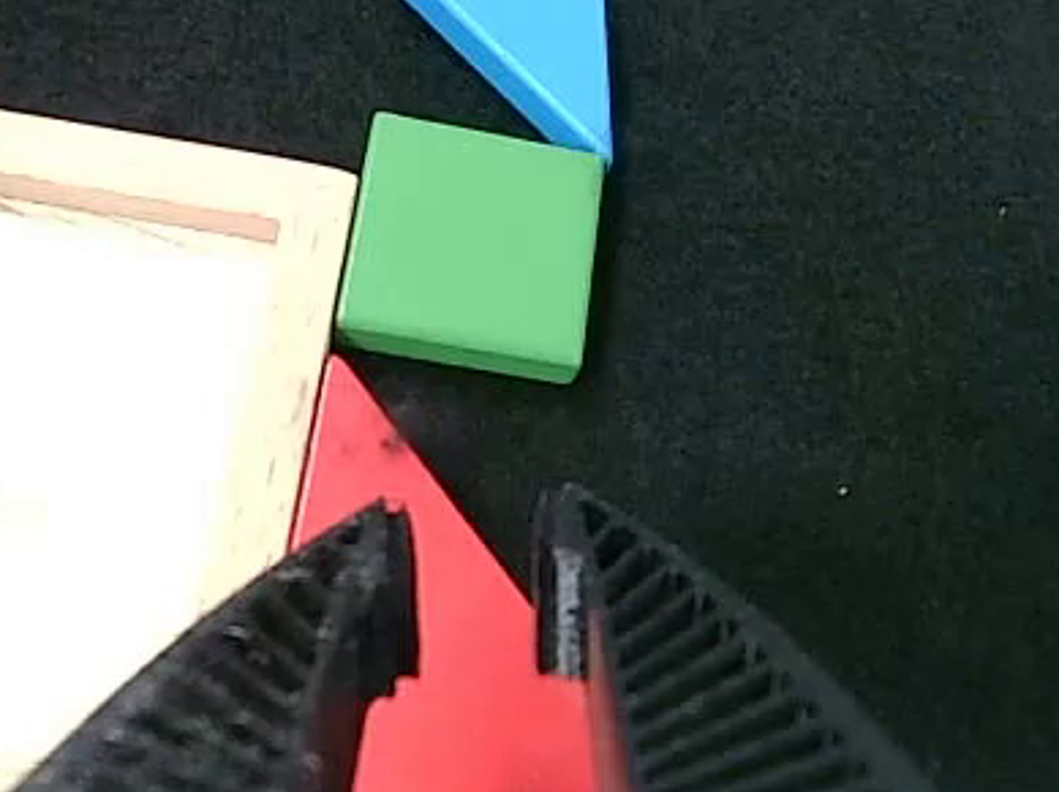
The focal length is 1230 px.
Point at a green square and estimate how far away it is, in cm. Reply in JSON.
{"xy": [469, 262], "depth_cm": 17.8}
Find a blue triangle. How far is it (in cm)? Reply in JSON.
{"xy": [532, 25], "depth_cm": 19.4}
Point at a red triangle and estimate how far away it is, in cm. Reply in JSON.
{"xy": [477, 774], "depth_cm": 15.8}
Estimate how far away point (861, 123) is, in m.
0.207
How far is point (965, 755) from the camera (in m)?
0.171
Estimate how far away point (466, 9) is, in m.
0.193
